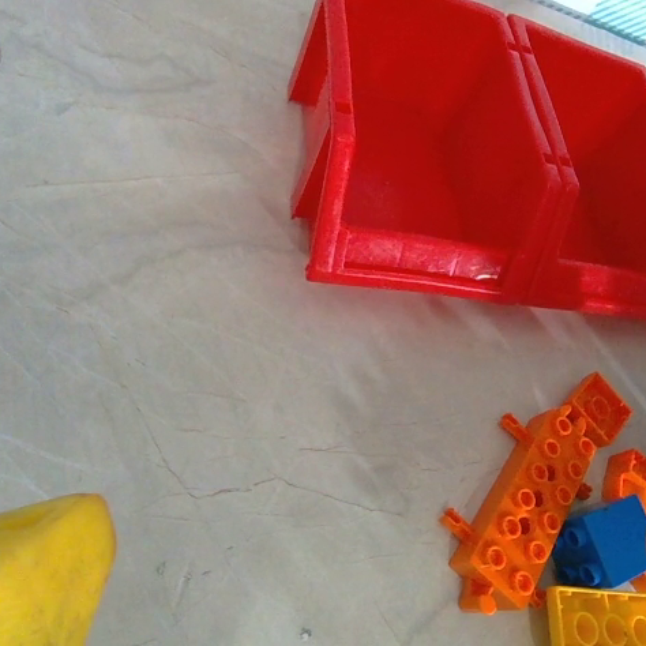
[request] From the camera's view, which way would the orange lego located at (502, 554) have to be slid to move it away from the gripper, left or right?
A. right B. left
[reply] A
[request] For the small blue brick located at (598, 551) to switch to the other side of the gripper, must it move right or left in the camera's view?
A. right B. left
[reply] B
